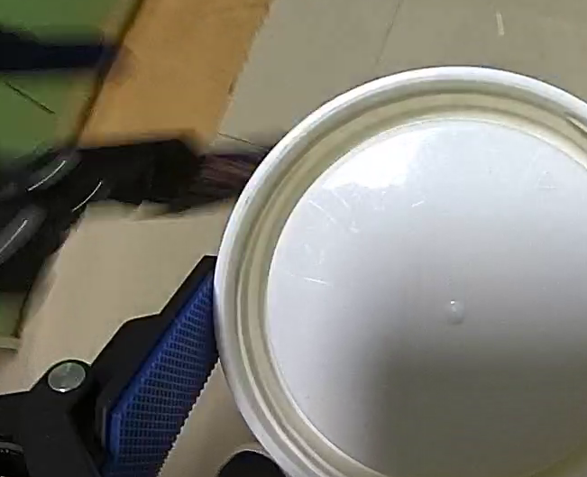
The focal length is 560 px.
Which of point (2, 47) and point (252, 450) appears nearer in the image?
point (2, 47)

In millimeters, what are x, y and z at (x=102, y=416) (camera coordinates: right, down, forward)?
(-32, 29, 82)

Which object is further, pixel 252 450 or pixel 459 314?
pixel 252 450

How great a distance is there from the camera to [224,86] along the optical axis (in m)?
0.816

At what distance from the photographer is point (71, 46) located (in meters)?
0.194

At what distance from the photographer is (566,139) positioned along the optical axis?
0.316 ft

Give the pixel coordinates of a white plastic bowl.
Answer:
(460,293)

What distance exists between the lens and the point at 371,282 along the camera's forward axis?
0.108 m

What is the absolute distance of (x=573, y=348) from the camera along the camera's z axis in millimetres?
95

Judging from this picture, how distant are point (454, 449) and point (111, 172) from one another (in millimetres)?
116

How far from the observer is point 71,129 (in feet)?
2.899

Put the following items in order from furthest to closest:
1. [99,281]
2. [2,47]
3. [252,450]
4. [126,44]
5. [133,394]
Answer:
[126,44] > [99,281] > [252,450] > [2,47] > [133,394]

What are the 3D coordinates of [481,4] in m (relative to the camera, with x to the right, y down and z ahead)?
(0.252, -0.319, 0.679)

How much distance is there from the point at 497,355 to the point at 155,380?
2.46 inches

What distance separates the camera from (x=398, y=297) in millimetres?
106

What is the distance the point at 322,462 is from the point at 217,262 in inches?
1.76

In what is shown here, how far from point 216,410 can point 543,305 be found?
69.5 cm

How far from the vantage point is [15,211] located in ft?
0.421
